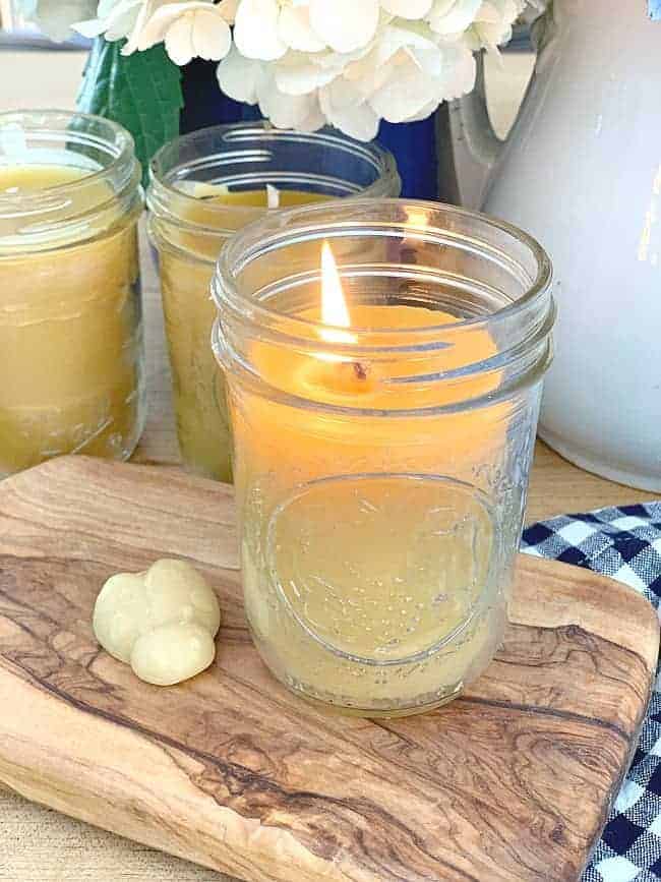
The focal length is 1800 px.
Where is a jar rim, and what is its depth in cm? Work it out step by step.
Location: (309, 212)
Edges: (218, 260), (550, 270)
Apparent span = √((550 − 218)² + (270 − 260)²) = 332 px
Real span ≈ 8.5 cm
Depth = focal length × real span ÷ apparent span = 1800 × 8.5 ÷ 332 = 46.1 cm
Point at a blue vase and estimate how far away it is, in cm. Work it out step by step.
Location: (389, 134)
Edges: (184, 92), (438, 163)
Apparent span = √((438 − 184)² + (163 − 92)²) = 264 px
Real span ≈ 9.0 cm
Depth = focal length × real span ÷ apparent span = 1800 × 9.0 ÷ 264 = 61.4 cm
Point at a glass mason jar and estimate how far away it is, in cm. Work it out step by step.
Location: (379, 439)
Edges: (371, 712), (387, 199)
Apparent span = √((387 − 371)² + (712 − 199)²) = 513 px
Real span ≈ 13.1 cm
Depth = focal length × real span ÷ apparent span = 1800 × 13.1 ÷ 513 = 46.0 cm
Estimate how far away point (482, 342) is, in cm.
43.5
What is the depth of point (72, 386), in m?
0.567
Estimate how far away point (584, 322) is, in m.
0.544
